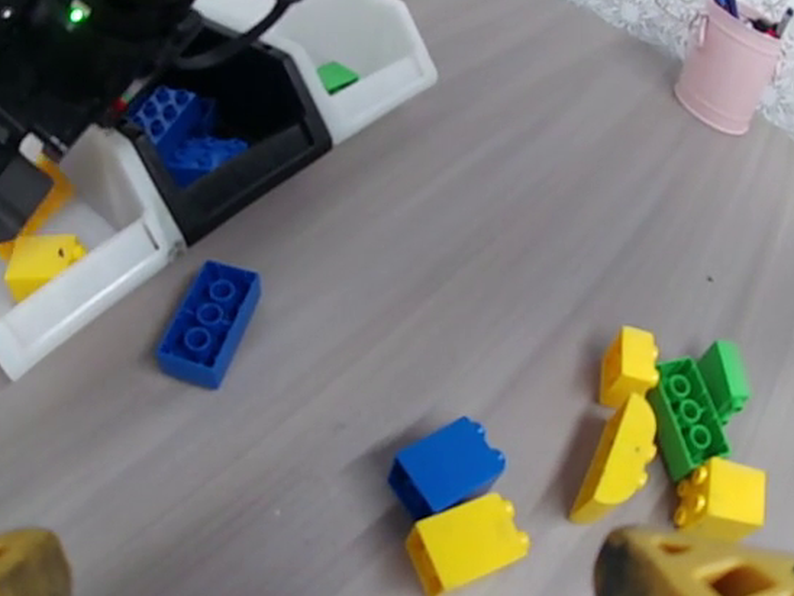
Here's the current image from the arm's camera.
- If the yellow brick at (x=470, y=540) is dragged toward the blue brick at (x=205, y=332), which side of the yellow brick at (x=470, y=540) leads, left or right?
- left
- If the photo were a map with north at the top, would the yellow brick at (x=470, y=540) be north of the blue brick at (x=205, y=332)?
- no
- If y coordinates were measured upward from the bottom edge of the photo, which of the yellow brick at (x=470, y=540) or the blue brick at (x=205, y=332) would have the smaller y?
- the yellow brick
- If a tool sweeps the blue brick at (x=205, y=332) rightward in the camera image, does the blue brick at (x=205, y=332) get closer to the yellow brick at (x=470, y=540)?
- yes
